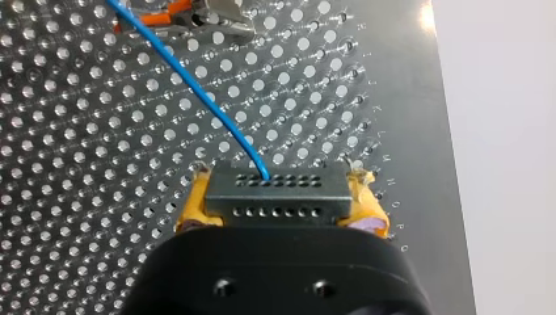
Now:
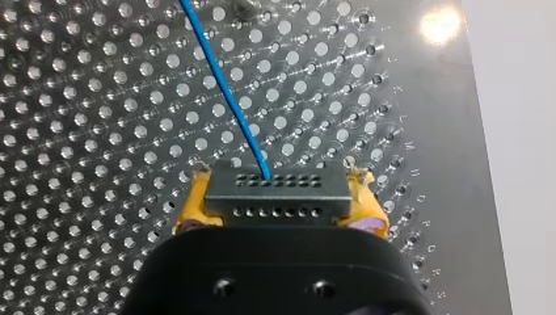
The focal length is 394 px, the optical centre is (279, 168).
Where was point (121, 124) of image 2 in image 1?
[129, 133]
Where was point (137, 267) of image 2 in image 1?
[141, 259]
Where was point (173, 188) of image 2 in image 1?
[175, 191]
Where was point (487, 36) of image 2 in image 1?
[458, 62]
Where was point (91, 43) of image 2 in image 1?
[103, 61]
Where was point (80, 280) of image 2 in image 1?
[89, 270]
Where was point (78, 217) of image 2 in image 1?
[88, 214]
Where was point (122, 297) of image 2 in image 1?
[128, 286]
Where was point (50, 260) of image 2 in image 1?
[63, 252]
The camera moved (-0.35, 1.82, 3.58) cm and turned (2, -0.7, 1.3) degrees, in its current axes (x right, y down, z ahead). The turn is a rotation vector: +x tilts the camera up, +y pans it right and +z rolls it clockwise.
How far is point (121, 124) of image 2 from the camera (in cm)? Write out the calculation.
Same point in image 1: (129, 133)
Lens distortion: small
With the camera's turn undone = (129, 133) rotated by (-2, 0.7, -1.3) degrees = (134, 150)
Disparity in y = 150 - 124 = 26 px
Pixels from centre = 150 - 168 = -18 px
Depth = (focal length · move down - pixels from centre · move ahead) / disparity = (394 · 1.82 - (-18) · 3.58) / 26 = (717.08 - (-64.44)) / 26 = 781.52 / 26 = 30.1 cm
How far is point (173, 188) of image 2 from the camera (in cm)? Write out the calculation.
Same point in image 1: (175, 191)
Lens distortion: small
With the camera's turn undone = (175, 191) rotated by (-2, 0.7, -1.3) degrees = (181, 207)
Disparity in y = 207 - 188 = 19 px
Pixels from centre = 207 - 168 = 39 px
Depth = (focal length · move down - pixels from centre · move ahead) / disparity = (394 · 1.82 - 39 · 3.58) / 19 = (717.08 - 139.62) / 19 = 577.46 / 19 = 30.4 cm
